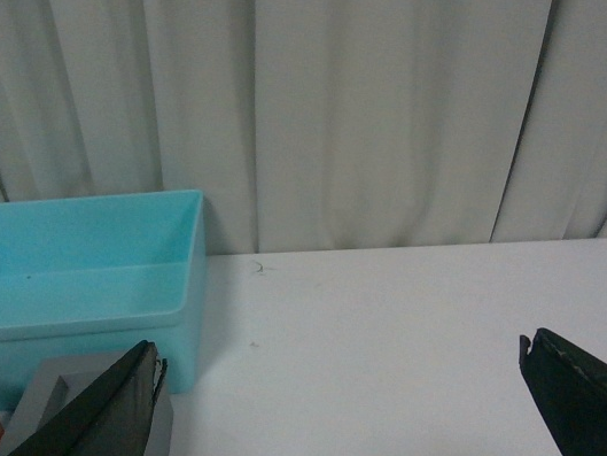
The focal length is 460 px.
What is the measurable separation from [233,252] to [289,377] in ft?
0.77

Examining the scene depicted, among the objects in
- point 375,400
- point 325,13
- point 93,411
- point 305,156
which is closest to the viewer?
point 93,411

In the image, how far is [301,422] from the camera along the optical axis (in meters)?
0.39

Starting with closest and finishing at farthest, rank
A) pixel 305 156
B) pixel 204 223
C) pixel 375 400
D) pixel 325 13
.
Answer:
pixel 375 400 → pixel 325 13 → pixel 305 156 → pixel 204 223

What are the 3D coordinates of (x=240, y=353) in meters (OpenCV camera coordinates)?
(-0.065, 0.128, 0.461)

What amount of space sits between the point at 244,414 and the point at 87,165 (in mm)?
355

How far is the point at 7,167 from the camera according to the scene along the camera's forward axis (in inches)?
21.23

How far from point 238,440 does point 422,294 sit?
0.918ft

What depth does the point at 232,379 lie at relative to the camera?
0.43 metres

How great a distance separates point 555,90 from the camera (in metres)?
0.52

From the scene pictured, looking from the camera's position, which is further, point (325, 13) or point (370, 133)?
point (370, 133)

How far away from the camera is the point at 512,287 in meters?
0.56

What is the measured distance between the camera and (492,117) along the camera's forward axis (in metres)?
0.53

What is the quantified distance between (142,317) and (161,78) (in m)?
0.26

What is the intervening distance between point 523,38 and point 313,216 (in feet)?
0.99

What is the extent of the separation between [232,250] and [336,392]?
0.27 metres

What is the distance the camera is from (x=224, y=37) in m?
0.48

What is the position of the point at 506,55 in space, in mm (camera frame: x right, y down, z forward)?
(215, -182, 495)

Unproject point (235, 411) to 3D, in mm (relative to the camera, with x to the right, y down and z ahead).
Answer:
(-60, 163, 398)

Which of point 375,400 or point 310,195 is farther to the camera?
point 310,195

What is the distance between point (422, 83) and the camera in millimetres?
529

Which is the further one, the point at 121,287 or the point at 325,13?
the point at 121,287

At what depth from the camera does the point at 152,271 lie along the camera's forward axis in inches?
22.75
